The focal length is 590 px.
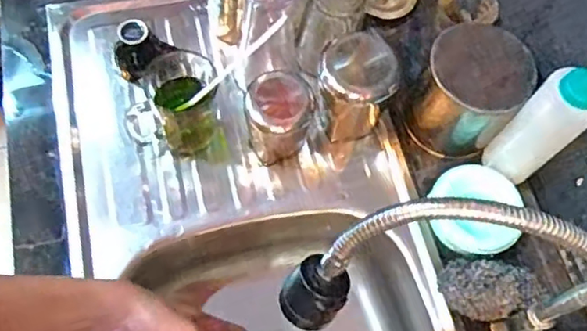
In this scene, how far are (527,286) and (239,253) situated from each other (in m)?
0.332

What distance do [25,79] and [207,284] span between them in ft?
1.199

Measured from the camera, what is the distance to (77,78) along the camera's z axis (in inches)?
30.41

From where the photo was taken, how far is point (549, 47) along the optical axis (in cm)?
65.8

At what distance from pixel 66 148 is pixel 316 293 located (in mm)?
476

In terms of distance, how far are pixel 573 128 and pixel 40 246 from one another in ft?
1.875

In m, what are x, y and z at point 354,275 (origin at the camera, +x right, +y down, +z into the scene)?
(0.076, 0.137, 0.743)

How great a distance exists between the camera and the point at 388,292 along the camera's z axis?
0.732 m

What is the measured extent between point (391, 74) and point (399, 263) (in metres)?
0.230

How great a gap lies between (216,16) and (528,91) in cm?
38.6

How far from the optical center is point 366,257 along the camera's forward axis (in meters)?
0.733

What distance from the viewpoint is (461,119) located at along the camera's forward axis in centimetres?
67.1

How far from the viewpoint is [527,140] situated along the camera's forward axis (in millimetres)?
647

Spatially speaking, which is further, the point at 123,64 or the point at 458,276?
the point at 123,64

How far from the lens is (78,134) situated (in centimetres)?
77.4

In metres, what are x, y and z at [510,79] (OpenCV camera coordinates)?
(0.231, -0.092, 0.637)

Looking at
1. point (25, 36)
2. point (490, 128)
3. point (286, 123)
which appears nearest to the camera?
point (286, 123)

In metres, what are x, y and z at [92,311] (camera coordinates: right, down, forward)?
(-0.166, 0.120, 0.487)

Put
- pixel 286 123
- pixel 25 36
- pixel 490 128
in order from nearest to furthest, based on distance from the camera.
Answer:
pixel 286 123
pixel 490 128
pixel 25 36

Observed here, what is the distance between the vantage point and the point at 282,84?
64.1 cm

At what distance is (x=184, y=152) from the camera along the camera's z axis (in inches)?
27.35

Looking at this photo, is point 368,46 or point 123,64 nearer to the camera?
point 368,46

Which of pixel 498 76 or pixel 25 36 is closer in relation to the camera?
pixel 498 76
